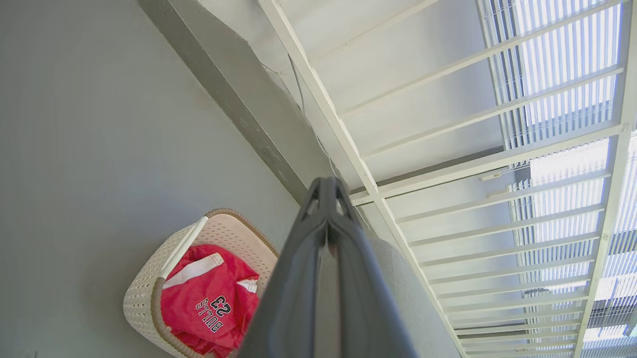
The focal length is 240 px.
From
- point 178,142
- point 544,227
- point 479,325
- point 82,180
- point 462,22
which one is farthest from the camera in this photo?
point 479,325

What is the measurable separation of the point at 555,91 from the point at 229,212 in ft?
3.08

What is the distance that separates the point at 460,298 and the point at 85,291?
1680 millimetres

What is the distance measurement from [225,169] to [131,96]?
263 millimetres

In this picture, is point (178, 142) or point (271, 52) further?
point (271, 52)

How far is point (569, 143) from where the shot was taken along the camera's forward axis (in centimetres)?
76.0

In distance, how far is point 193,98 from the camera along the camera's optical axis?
2.087 ft

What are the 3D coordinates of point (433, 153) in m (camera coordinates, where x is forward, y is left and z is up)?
(1.100, -0.525, 0.079)

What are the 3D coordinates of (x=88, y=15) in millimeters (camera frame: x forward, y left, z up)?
(458, 459, 314)

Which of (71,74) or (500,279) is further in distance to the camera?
(500,279)

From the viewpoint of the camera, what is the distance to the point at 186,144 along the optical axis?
0.58m

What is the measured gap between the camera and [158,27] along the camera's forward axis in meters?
0.59

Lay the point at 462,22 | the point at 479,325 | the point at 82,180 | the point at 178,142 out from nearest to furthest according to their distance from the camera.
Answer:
the point at 82,180 < the point at 178,142 < the point at 462,22 < the point at 479,325

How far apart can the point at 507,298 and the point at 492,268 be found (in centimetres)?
26.2

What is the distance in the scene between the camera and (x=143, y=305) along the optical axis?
0.32m

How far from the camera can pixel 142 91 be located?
51.8cm

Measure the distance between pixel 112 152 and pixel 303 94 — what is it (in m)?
0.69

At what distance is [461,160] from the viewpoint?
42.90 inches

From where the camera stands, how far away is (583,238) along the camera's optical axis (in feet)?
3.27

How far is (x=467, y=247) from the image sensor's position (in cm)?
118.5

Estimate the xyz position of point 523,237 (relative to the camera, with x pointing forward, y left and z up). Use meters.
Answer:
(1.088, -0.949, -0.306)

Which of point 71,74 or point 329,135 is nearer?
point 71,74

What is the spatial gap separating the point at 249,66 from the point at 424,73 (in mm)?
644
